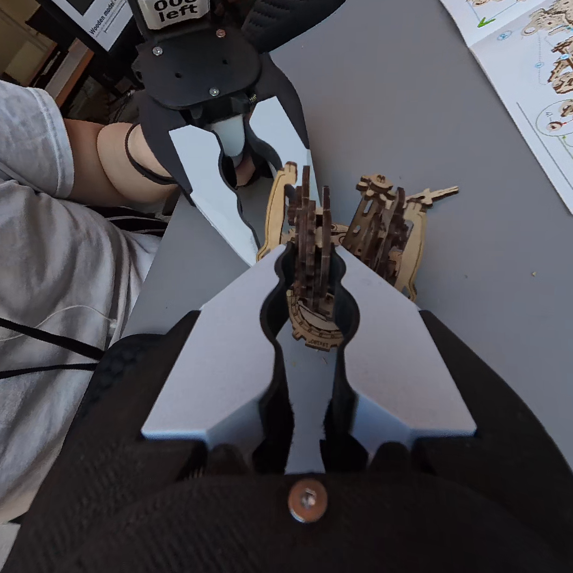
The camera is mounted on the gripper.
**Say the depth of the instruction booklet seen at (556, 73).
Options: 0.16 m | 0.26 m**
0.16 m

**Say the depth of the surface at (62, 207).
Options: 0.08 m | 0.39 m | 0.18 m**
0.39 m

**Say the depth of the surface at (269, 175).
Options: 0.39 m | 0.27 m**
0.27 m

**Say the depth of the surface at (294, 299).
Options: 0.16 m | 0.07 m**
0.16 m

**Say the depth of the surface at (529, 48).
Options: 0.11 m | 0.29 m | 0.18 m | 0.47 m**
0.18 m

**Say the depth of the surface at (225, 250).
Options: 0.29 m | 0.14 m**
0.29 m

**how far between the surface at (269, 175) and the instruction booklet seen at (556, 73)
Options: 0.11 m | 0.03 m | 0.19 m | 0.06 m**
0.19 m

**Is the surface at (542, 298) nearer the camera than the surface at (277, 485), or is it the reverse?
Options: the surface at (542, 298) | the surface at (277, 485)**
the surface at (277, 485)

